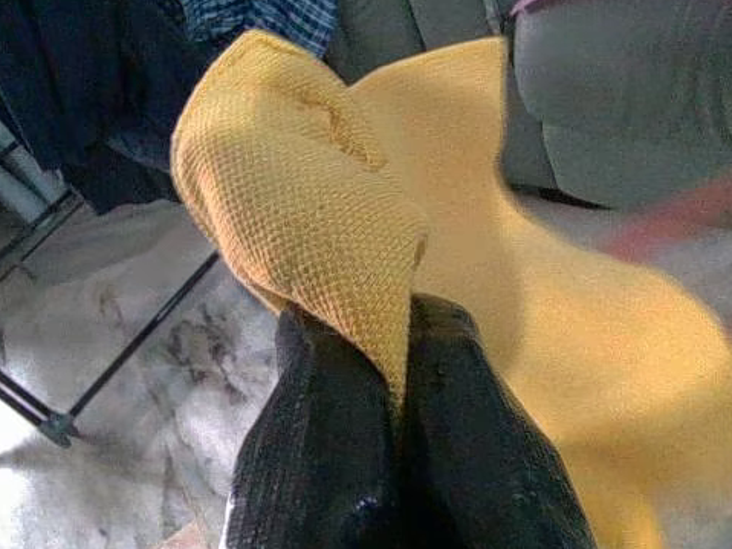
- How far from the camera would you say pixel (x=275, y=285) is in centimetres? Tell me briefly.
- 8.0 cm from the camera.
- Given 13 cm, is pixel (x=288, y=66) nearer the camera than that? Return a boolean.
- True
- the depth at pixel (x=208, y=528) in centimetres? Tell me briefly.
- 91.2 cm, roughly.
